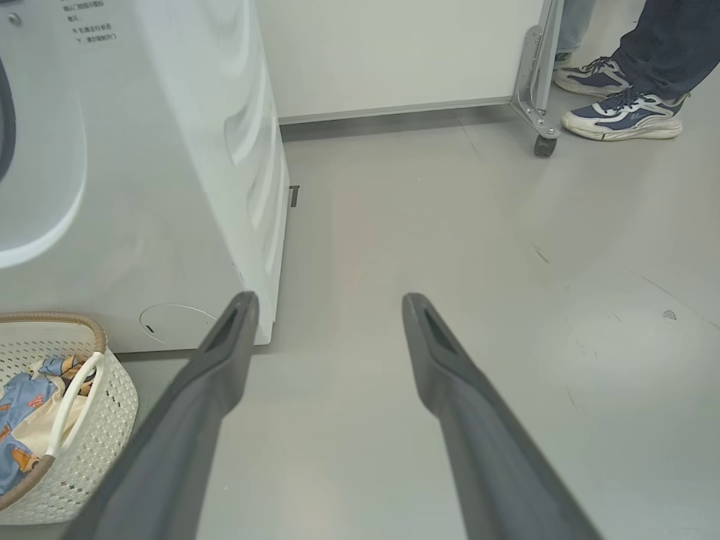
**Question:** Where along the depth axis is pixel (616,121), counting from the camera?
(A) 342.9 cm (B) 174.1 cm (C) 44.9 cm (D) 88.4 cm
**Answer:** D

**Question:** Which has more distance from the camera: pixel (506,118) or pixel (589,58)?
(A) pixel (589,58) (B) pixel (506,118)
**Answer:** A

**Question:** Quick one: pixel (56,432) nearer the lens than pixel (433,235)?
(A) No (B) Yes
**Answer:** B

**Question:** Measure how far pixel (616,121) and pixel (589,58) are from each other.
(A) 32.7 cm (B) 56.1 cm (C) 19.0 cm
**Answer:** B

